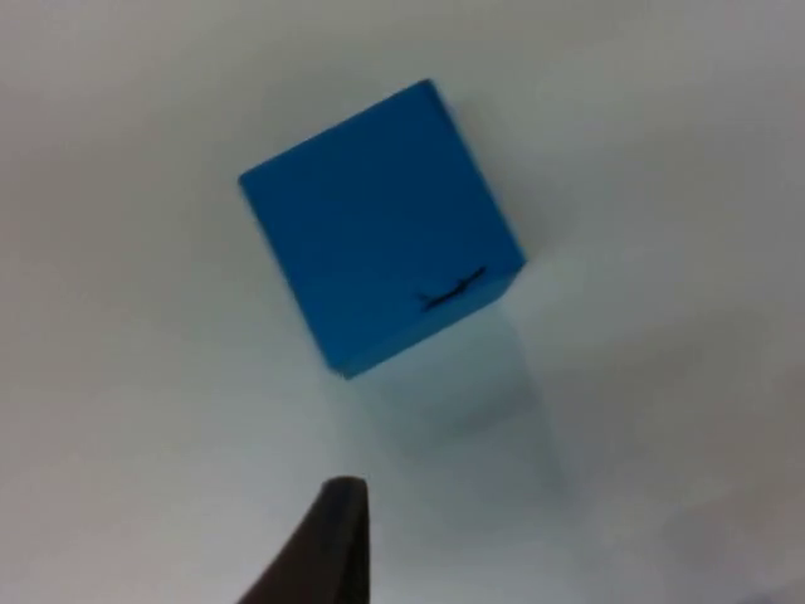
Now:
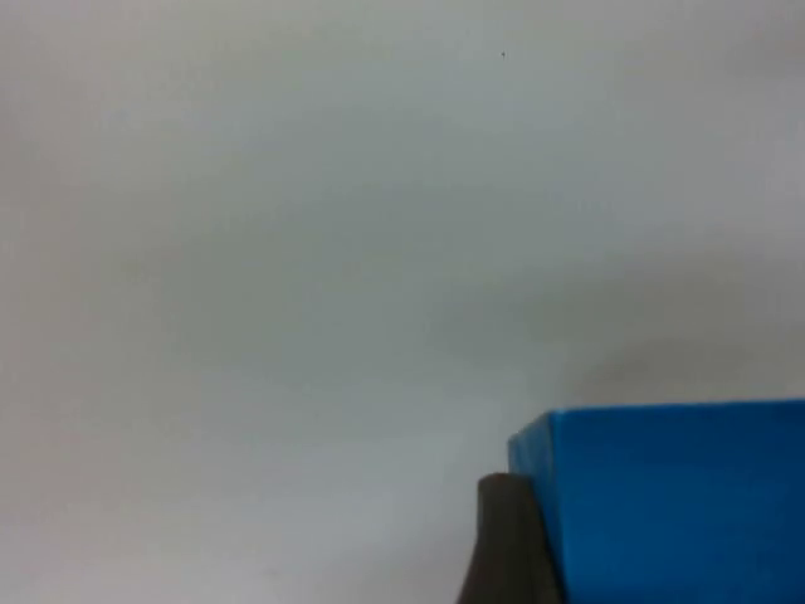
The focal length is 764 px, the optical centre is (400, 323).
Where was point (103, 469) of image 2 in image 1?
[28, 387]
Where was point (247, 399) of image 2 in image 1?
[141, 306]
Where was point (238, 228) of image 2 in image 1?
[104, 154]
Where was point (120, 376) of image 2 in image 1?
[25, 305]
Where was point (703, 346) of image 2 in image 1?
[539, 192]
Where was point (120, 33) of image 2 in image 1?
out of view
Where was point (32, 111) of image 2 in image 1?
out of view
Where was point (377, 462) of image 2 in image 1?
[266, 341]
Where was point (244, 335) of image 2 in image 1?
[128, 250]
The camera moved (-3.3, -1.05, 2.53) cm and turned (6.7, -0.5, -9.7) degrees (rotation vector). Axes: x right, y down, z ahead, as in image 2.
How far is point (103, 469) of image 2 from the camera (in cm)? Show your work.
In image 1: (28, 387)
Lens distortion: small
With the camera's turn undone = (28, 387) rotated by (-6.7, 0.5, 9.7) degrees = (19, 413)
Disparity in x = 19 - 103 = -84 px
Pixels from centre = 19 - 400 = -381 px
Depth = (focal length * move right - pixels from centre * move ahead) / disparity = (764 * (-3.3) - (-381) * 2.53) / (-84) = (-2521.2 - (-963.93)) / (-84) = -1557.27 / (-84) = 18.5 cm
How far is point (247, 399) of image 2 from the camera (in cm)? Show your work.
In image 1: (141, 306)
Lens distortion: small
With the camera's turn undone = (141, 306) rotated by (-6.7, 0.5, 9.7) degrees = (147, 352)
Disparity in x = 147 - 247 = -100 px
Pixels from centre = 147 - 400 = -253 px
Depth = (focal length * move right - pixels from centre * move ahead) / disparity = (764 * (-3.3) - (-253) * 2.53) / (-100) = (-2521.2 - (-640.09)) / (-100) = -1881.11 / (-100) = 18.8 cm
